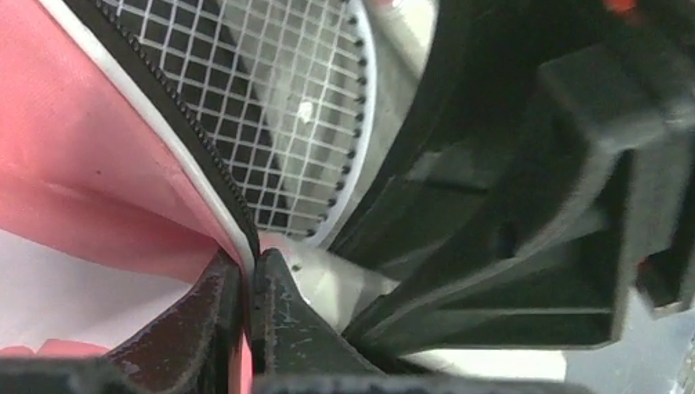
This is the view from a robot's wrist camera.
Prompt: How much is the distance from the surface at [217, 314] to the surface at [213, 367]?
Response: ~0.021 metres

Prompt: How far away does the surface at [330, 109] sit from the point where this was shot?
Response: ~0.284 metres

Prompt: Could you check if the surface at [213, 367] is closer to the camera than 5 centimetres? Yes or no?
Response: No

